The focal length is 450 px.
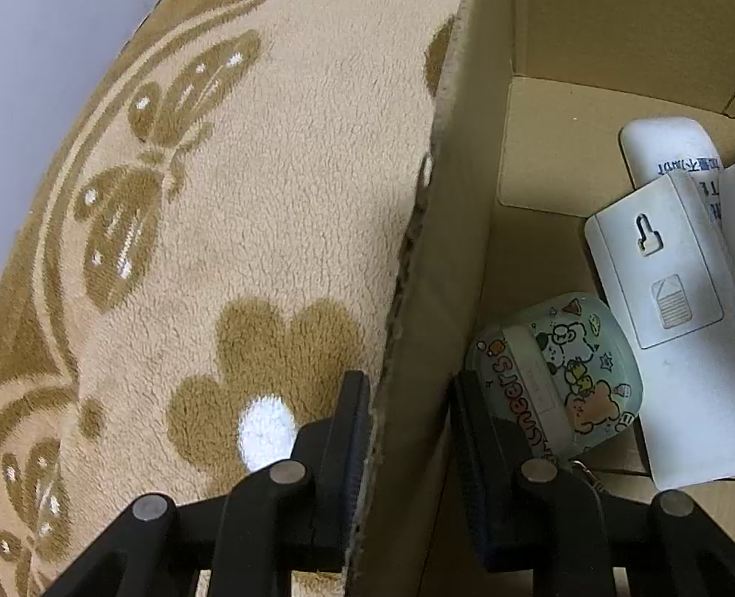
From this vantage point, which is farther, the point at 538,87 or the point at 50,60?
the point at 50,60

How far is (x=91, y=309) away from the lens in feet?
0.798

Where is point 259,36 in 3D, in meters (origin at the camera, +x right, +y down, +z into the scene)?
(-0.072, -0.165, 0.250)

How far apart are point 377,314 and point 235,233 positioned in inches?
3.33

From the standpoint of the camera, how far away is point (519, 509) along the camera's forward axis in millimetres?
70

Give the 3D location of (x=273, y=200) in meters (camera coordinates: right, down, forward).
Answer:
(-0.045, -0.046, 0.211)

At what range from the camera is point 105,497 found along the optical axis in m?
0.205

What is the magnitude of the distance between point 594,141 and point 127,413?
262mm

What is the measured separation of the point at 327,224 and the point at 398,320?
0.449 ft

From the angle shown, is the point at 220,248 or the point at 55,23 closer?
the point at 220,248

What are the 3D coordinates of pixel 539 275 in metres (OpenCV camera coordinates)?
(0.066, -0.009, 0.167)

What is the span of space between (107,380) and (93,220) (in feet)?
0.366

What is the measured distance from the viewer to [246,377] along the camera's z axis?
0.195 m

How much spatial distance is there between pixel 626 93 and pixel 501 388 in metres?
0.149

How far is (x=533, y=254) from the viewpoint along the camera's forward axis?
169mm

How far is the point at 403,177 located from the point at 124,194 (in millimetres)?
184

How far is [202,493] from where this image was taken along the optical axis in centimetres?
18.9

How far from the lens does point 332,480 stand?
0.263 feet

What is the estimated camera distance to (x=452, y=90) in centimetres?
7.7

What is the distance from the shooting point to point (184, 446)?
0.645ft

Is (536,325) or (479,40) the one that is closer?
(479,40)

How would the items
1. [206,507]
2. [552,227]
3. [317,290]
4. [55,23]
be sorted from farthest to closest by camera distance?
[55,23] > [317,290] > [552,227] > [206,507]

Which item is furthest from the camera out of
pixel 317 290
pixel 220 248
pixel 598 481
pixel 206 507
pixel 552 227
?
pixel 220 248
